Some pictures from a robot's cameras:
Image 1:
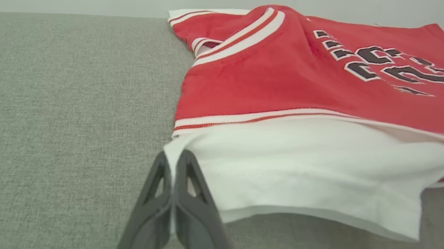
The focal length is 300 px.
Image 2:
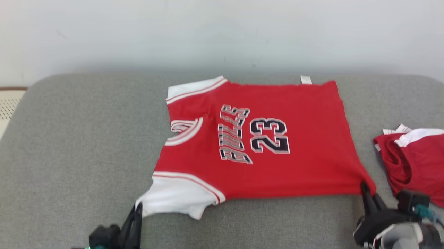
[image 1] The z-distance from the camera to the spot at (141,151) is 7 in.
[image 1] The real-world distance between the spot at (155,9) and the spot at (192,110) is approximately 15 in.
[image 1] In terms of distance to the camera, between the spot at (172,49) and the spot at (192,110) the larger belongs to the spot at (172,49).
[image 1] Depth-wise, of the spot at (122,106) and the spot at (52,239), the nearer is the spot at (52,239).
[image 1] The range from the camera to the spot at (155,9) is 20 in.
